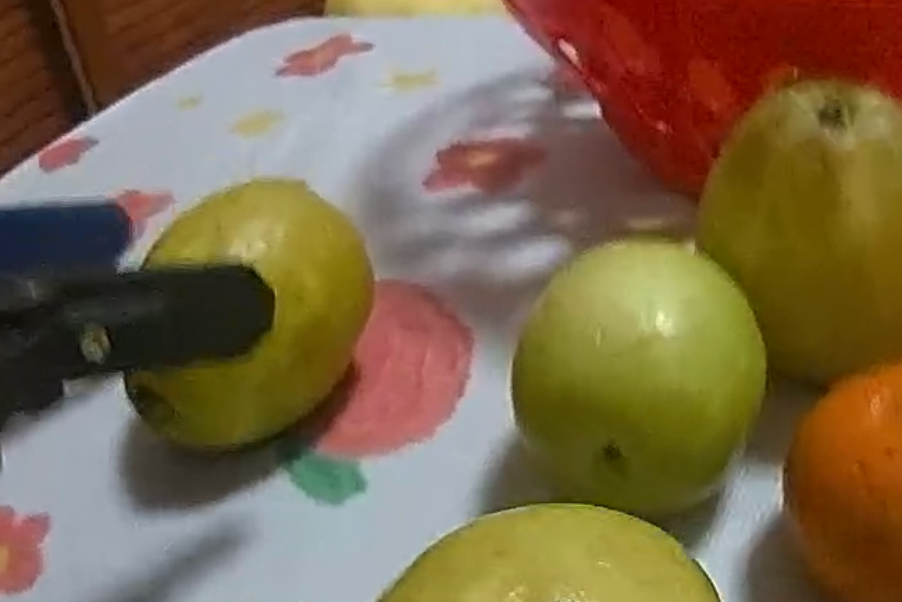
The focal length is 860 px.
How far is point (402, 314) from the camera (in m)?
0.238
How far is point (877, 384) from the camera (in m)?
0.142
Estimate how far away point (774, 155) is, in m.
0.159
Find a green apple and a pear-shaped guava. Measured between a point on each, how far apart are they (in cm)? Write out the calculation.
Green apple: at (638, 378), depth ≈ 14.5 cm
Pear-shaped guava: at (830, 232), depth ≈ 15.5 cm
Offset in the image plane ≈ 4.9 cm
Depth offset = 15.5 - 14.5 = 1.0 cm
Total distance = √(offset in the image plane² + depth offset²) = √(4.9² + 1.0²) = 5.0 cm
